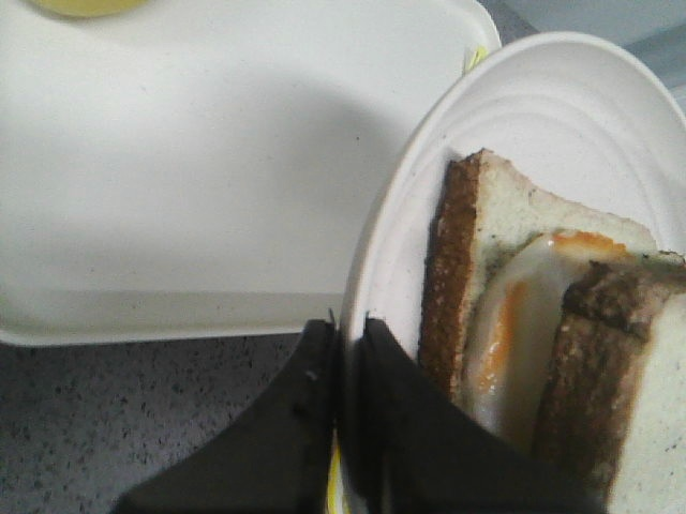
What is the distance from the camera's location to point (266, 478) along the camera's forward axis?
0.203 feet

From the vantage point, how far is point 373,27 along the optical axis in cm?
37.4

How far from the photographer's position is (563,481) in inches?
2.44

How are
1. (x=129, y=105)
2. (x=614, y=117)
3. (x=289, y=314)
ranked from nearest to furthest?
(x=614, y=117) → (x=129, y=105) → (x=289, y=314)

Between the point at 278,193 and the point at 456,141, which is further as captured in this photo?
the point at 278,193

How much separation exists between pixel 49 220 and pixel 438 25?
0.338 metres

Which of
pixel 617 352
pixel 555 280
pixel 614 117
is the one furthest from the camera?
pixel 614 117

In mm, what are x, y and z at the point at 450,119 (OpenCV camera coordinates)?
(32, -34, 159)

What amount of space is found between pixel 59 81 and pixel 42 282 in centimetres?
8.2

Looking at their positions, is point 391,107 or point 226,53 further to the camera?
point 391,107

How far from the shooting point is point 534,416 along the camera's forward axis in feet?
0.457

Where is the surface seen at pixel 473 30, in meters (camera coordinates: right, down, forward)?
(0.113, -0.178, 0.463)

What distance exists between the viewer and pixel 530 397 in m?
0.140

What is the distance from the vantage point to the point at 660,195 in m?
0.212

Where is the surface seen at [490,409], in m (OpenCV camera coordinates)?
(0.038, 0.046, 0.138)

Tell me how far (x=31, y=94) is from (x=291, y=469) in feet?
0.664

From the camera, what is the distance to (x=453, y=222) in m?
0.154

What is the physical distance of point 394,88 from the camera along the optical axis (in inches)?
14.89

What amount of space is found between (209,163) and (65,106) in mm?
66

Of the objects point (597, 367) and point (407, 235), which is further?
point (407, 235)

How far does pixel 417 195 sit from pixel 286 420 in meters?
0.093

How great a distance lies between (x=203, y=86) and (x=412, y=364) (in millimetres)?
210

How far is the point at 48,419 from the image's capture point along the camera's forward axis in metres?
0.186
